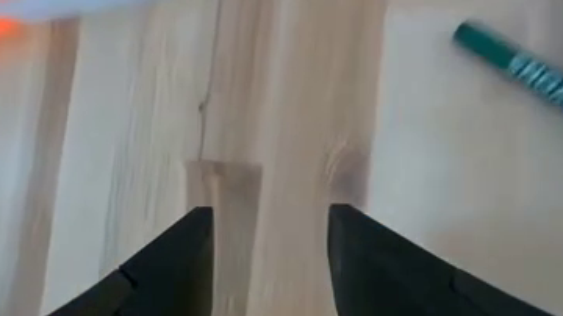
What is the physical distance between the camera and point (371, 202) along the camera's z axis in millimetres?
180

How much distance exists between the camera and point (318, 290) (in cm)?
18.6

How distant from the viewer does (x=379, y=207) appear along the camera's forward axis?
0.586 feet

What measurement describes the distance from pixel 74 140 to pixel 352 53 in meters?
0.161

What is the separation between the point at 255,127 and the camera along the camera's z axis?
207 mm

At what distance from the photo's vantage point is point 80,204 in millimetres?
257

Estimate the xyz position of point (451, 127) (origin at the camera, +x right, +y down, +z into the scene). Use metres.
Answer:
(0.054, -0.010, 0.169)

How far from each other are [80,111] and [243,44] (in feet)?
0.355

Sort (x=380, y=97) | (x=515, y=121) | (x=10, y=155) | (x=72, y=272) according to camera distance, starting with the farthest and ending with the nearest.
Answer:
(x=10, y=155), (x=72, y=272), (x=380, y=97), (x=515, y=121)

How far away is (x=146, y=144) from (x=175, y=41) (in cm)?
5.1

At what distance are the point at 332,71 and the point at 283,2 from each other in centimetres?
3.8

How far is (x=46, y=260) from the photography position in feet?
0.875

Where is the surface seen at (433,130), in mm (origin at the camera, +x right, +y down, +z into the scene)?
(49, -9, 172)

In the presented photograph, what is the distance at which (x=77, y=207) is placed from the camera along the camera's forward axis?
0.848ft

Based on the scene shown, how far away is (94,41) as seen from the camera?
0.266 metres

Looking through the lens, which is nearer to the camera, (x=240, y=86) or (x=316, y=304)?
(x=316, y=304)

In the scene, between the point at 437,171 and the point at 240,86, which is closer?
the point at 437,171

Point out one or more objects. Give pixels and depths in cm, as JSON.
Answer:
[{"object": "green crayon", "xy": [560, 99], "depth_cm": 15.0}]
